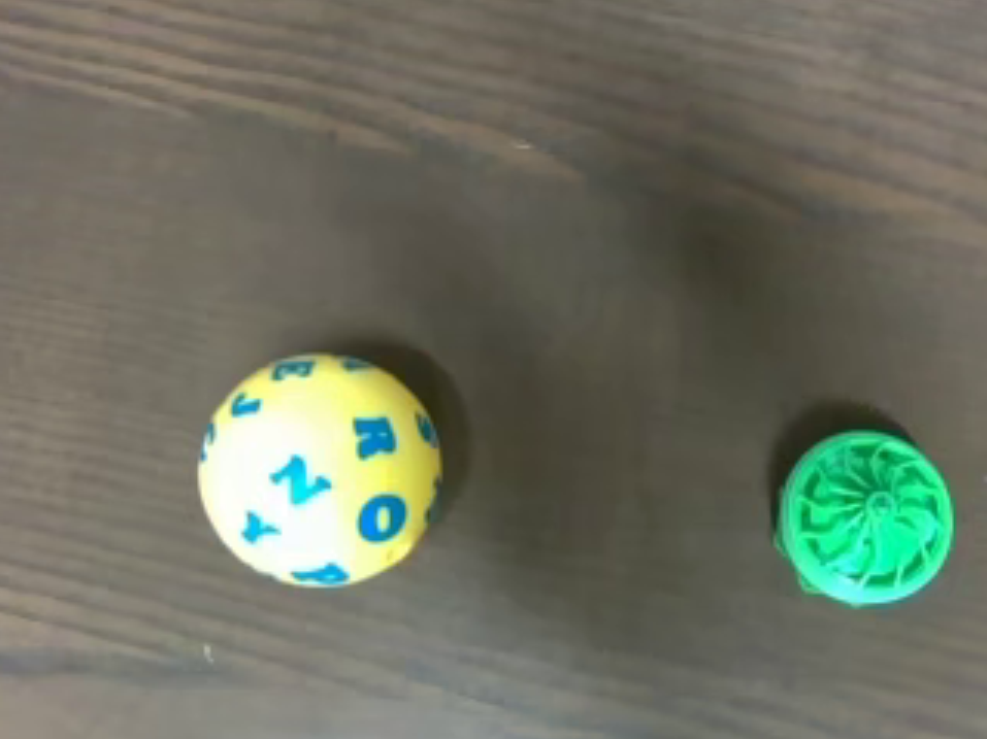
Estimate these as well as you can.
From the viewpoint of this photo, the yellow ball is 256 millimetres away.
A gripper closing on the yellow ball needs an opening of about 61 millimetres.
